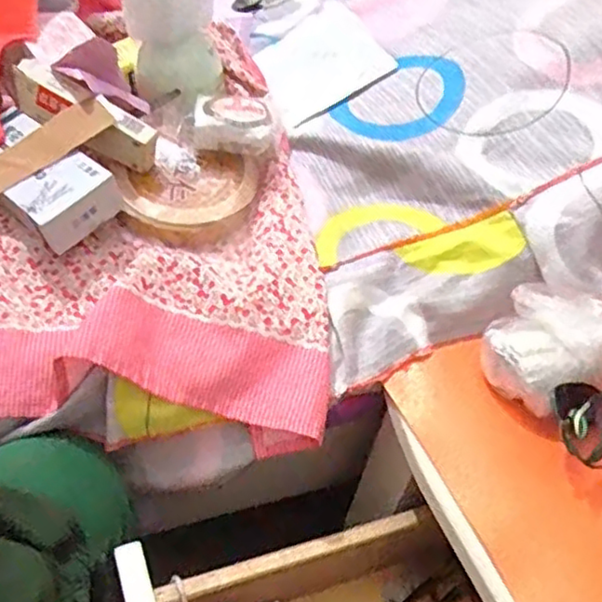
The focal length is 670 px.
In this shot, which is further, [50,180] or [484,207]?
[484,207]

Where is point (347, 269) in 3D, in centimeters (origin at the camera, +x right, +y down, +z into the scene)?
(3.3, -2.3, 49.7)

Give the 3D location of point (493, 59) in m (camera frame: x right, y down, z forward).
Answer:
(0.156, -0.198, 0.576)

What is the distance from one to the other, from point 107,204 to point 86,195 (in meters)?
0.02

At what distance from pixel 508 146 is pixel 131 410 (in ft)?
1.14

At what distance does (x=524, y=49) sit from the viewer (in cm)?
57.4

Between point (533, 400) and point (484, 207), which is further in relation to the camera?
point (484, 207)

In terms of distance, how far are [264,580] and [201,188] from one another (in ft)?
0.94

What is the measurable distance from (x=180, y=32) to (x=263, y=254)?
20.7 cm

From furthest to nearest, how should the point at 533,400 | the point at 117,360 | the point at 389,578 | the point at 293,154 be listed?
the point at 293,154 → the point at 389,578 → the point at 533,400 → the point at 117,360

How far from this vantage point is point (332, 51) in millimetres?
654

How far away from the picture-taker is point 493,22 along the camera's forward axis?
59.5cm

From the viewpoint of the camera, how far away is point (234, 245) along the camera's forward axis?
1.650 feet

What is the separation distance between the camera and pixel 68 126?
479 mm

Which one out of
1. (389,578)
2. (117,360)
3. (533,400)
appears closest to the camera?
(117,360)

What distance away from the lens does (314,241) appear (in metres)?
0.51

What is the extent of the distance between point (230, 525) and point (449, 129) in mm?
391

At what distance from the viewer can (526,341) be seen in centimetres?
44.8

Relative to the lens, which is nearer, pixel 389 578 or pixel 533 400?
pixel 533 400

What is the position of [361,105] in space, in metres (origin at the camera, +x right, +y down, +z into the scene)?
(0.051, -0.170, 0.597)

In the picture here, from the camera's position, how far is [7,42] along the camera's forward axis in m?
0.52

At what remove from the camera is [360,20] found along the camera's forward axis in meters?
0.66

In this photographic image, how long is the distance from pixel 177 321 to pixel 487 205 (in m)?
0.25
